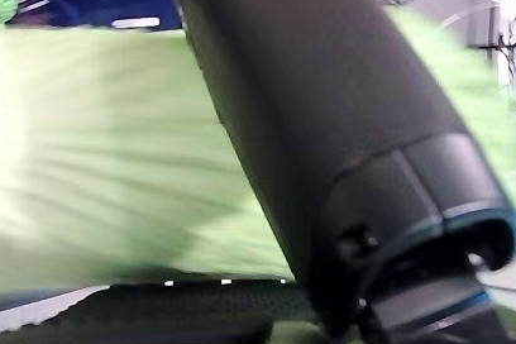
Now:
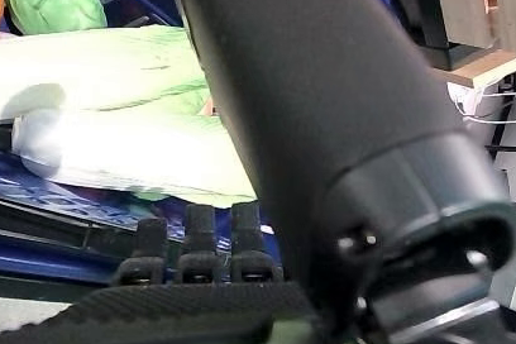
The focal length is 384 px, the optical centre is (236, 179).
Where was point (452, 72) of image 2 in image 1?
hidden
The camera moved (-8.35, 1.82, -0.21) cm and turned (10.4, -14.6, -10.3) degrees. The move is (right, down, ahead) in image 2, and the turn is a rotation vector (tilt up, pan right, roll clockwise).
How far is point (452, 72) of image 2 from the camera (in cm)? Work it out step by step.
Same point in image 1: hidden, so can't triangulate
Estimated depth: about 42.1 cm
